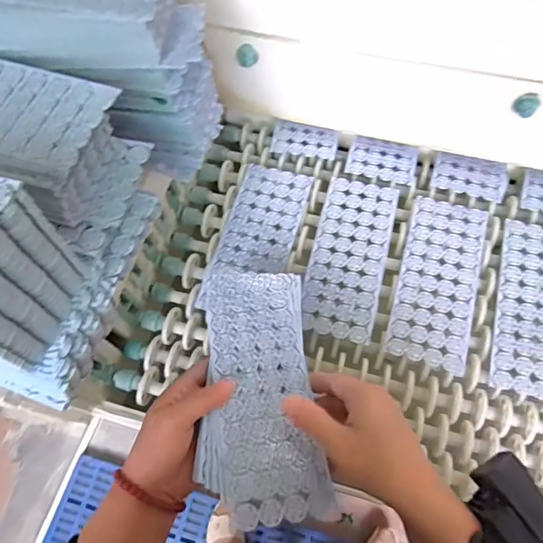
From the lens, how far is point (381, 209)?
555 millimetres

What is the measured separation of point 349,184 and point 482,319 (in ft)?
0.717

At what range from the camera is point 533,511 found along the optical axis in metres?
0.303

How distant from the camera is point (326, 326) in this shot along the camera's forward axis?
49.8 cm

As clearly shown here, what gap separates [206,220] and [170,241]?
0.052 meters

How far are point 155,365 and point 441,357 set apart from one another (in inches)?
12.05

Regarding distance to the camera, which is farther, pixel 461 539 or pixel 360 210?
pixel 360 210

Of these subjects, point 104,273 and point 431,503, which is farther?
point 104,273

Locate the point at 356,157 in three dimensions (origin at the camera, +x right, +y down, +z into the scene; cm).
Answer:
(10.8, -14.5, 59.0)

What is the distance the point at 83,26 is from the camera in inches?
14.13

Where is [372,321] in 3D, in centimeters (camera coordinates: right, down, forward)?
(10.8, 5.4, 49.7)

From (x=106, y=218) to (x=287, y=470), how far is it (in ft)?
0.802

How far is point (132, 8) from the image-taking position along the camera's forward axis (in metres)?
0.360

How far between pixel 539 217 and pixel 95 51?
1.678ft

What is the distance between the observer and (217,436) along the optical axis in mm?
376

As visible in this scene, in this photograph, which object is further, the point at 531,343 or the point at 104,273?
the point at 531,343

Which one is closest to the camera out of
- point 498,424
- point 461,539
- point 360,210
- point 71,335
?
point 461,539

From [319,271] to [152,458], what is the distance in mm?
263

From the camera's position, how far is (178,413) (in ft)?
1.194

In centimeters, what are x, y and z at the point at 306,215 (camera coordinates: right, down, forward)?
(4.3, -6.9, 57.1)

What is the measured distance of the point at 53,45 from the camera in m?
0.377

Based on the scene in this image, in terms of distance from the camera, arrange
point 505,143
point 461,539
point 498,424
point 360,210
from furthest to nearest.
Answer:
point 505,143
point 360,210
point 498,424
point 461,539

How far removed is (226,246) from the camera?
1.780ft
